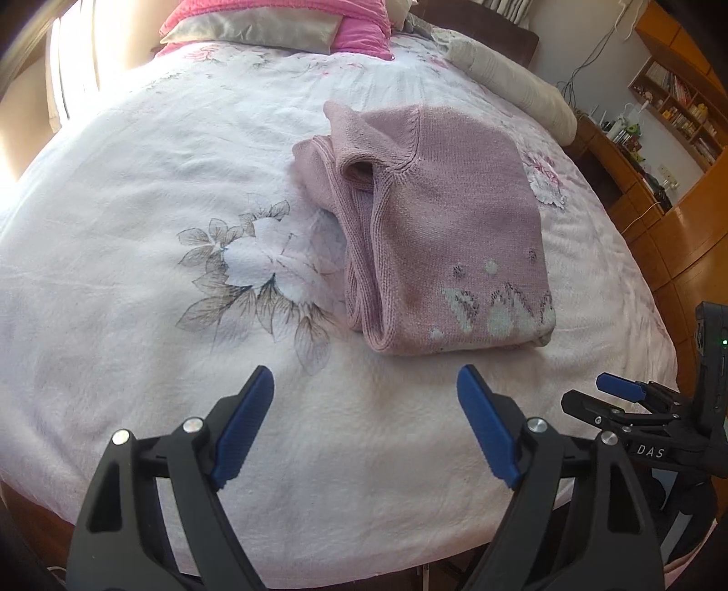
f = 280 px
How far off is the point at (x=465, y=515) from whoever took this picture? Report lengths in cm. 15.9
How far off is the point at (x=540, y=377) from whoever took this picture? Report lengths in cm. 23.8
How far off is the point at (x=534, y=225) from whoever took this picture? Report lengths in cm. 22.9
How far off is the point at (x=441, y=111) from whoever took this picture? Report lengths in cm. 21.6
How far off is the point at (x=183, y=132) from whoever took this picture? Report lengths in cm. 25.0
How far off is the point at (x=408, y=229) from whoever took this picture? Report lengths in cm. 19.1
